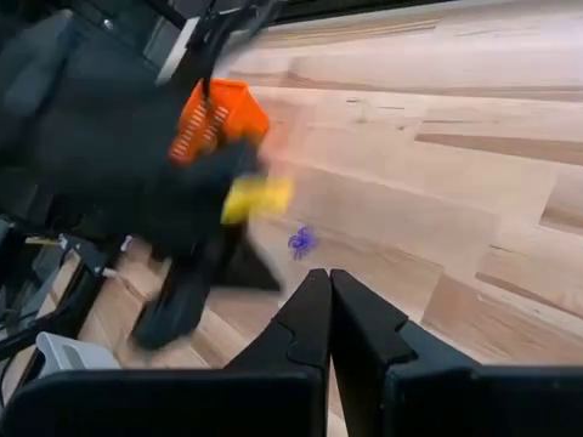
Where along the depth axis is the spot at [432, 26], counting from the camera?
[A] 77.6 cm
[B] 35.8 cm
[B]
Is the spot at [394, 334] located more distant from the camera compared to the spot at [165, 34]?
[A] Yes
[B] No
[B]
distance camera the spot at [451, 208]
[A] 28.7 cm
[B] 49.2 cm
[A]
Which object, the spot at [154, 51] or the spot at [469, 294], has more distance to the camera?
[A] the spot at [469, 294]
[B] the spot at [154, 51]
[B]
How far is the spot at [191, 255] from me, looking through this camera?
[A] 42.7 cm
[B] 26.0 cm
[B]
